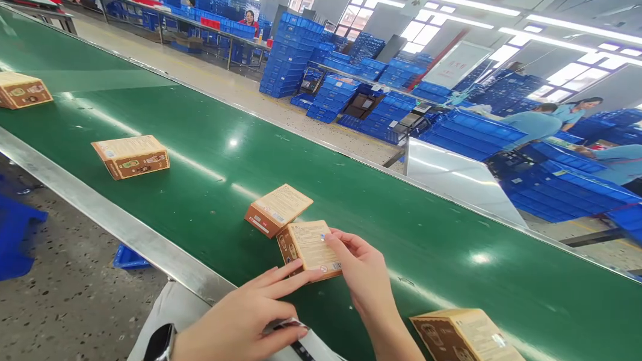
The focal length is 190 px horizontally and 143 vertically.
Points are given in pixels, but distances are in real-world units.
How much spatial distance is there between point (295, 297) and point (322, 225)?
135mm

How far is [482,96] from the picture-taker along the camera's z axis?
953.7 cm

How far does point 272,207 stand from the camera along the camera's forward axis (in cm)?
32.3

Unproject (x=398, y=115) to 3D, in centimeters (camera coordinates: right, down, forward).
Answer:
(108.4, -125.2, 304.6)

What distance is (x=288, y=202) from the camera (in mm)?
344

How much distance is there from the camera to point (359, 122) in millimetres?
3210

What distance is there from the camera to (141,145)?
291 mm

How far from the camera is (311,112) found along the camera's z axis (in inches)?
110.29

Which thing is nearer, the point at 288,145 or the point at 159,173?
the point at 159,173

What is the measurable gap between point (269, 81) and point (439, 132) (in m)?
2.46

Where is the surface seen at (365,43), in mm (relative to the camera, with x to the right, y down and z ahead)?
(1470, -6170, 6617)

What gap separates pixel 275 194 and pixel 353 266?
0.18 m

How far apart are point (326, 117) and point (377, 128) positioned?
32.48 inches

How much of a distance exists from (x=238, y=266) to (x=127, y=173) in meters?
0.31

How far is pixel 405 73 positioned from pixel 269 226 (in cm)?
414.6

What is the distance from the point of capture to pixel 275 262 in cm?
33.1

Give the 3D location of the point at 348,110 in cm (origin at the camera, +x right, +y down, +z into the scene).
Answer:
(46.5, -167.4, 354.1)

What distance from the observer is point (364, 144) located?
2755 millimetres

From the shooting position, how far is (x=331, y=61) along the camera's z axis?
9.698 feet
